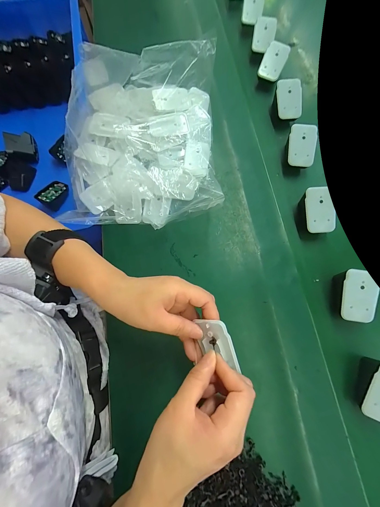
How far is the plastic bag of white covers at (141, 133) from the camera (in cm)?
32.5
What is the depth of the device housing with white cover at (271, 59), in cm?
38.6
